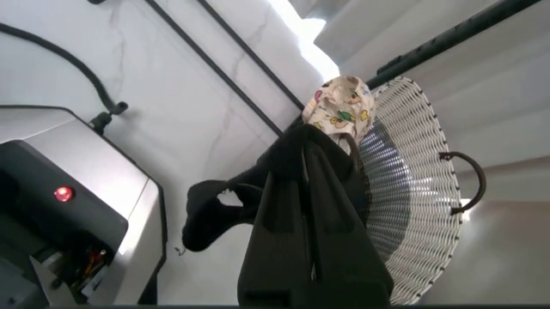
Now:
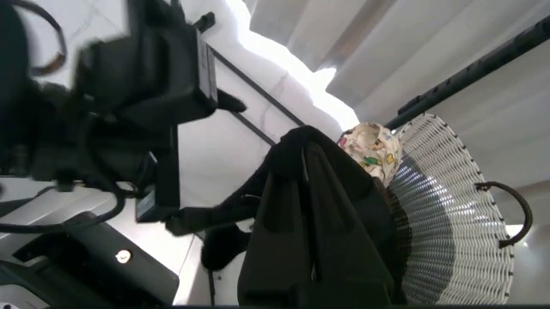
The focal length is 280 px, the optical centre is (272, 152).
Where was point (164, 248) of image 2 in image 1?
[113, 188]
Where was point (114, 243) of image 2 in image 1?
[53, 178]
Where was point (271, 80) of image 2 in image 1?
[249, 28]
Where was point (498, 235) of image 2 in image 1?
[451, 203]
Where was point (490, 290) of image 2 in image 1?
[436, 252]
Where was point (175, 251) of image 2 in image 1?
[126, 193]
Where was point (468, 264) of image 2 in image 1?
[420, 229]
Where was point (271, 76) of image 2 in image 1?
[249, 24]
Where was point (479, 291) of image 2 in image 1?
[426, 253]
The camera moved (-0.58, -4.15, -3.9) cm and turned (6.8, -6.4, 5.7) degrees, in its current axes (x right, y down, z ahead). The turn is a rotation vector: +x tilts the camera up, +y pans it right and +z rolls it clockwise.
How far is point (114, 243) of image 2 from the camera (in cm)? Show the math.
Match in image 1: (53, 178)
Lens distortion: small
Without the rotation = (53, 178) rotated by (-6.8, 6.4, -5.7) degrees = (100, 228)
Shift in y = 228 - 243 = -15 px
Pixels from centre = 228 - 152 = 76 px
Depth = (focal length * move down - pixels from centre * move ahead) / shift = (280 * (-4.15) - 76 * (-3.9)) / (-15) = (-1162 - (-296.4)) / (-15) = -865.6 / (-15) = 57.7 cm
